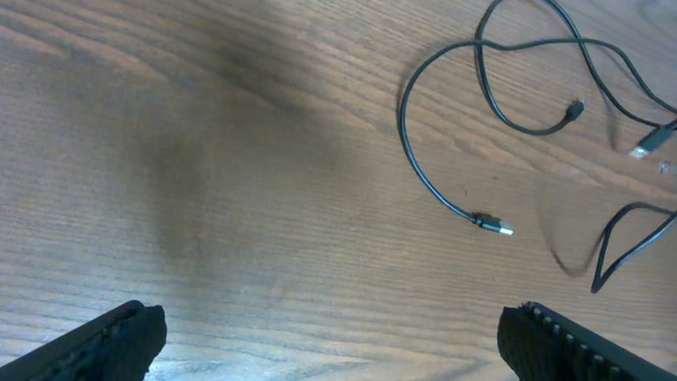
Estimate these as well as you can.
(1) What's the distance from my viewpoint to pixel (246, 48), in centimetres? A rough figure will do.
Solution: Somewhere near 28 cm.
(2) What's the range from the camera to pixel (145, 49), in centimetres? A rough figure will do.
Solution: It's roughly 25 cm from the lens.
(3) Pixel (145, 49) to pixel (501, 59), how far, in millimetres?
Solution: I'd say 328 mm.
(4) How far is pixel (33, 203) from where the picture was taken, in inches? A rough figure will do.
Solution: Looks like 8 in.
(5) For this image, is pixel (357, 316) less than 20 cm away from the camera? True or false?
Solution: false
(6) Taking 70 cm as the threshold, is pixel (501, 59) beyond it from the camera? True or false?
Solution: false
